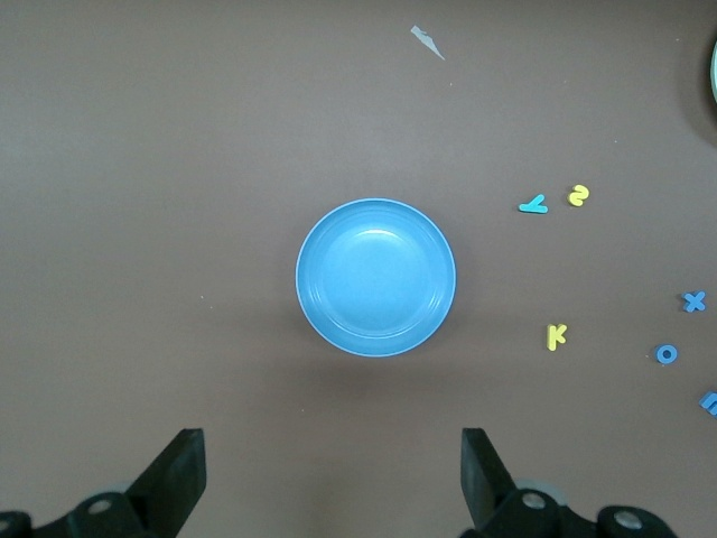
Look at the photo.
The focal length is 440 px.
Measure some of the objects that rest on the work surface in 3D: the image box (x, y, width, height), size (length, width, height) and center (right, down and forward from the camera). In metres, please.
1. blue plate: [296, 198, 160, 158], [0.193, 0.192, 0.019], [0.021, 0.011, 0.550] m

